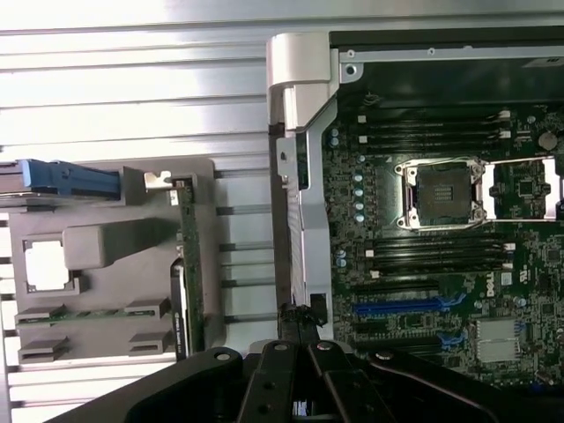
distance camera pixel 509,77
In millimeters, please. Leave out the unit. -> 277
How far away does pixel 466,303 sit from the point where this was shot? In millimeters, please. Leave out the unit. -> 369
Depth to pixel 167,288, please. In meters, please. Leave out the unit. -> 0.372
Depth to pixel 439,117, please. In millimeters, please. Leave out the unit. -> 359
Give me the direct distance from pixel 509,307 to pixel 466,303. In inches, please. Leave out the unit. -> 1.8
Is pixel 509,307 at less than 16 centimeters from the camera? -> Nope.
